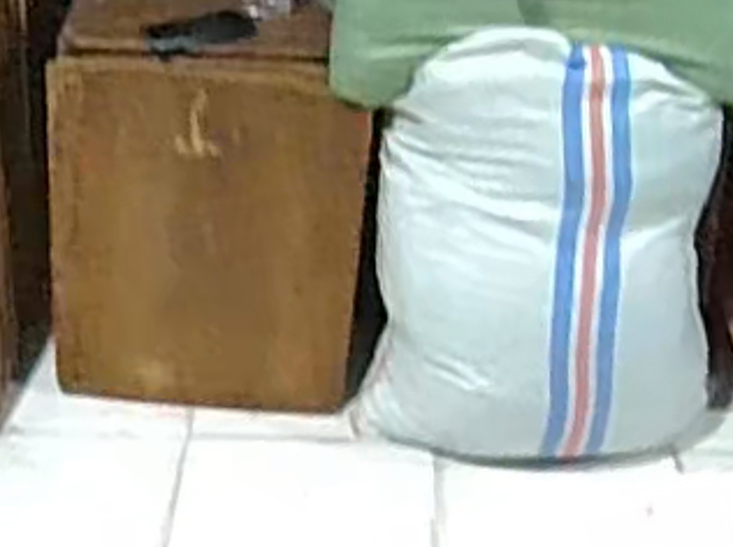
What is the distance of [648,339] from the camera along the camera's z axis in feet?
6.621

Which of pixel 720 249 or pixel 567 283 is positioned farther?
pixel 720 249

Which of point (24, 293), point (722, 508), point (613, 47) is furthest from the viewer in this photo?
point (24, 293)

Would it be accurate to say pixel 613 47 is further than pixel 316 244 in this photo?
No

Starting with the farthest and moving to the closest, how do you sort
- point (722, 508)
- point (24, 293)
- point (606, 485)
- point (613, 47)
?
1. point (24, 293)
2. point (606, 485)
3. point (613, 47)
4. point (722, 508)

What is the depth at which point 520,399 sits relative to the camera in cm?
205.5

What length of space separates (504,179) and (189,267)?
0.555m

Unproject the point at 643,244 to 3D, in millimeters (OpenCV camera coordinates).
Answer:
(417, -43, 1945)

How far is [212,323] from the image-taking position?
219.5 cm

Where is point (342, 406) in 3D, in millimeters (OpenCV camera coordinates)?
(-40, 224, 2219)

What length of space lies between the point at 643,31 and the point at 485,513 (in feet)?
2.539

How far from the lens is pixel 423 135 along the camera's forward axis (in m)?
1.998

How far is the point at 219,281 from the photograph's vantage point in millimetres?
2171

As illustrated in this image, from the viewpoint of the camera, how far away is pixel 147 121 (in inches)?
81.92

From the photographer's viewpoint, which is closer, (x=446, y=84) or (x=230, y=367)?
(x=446, y=84)

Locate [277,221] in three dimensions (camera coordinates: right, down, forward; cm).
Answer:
(-14.4, -8.5, 212.8)

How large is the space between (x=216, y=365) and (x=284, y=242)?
25.0 cm

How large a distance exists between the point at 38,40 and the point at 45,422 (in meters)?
0.666

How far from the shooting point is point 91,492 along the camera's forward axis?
6.815 feet

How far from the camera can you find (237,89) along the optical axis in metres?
2.040

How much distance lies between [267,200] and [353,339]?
27.4 centimetres

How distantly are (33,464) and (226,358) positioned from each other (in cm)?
34.5

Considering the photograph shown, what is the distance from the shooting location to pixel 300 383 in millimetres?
2224
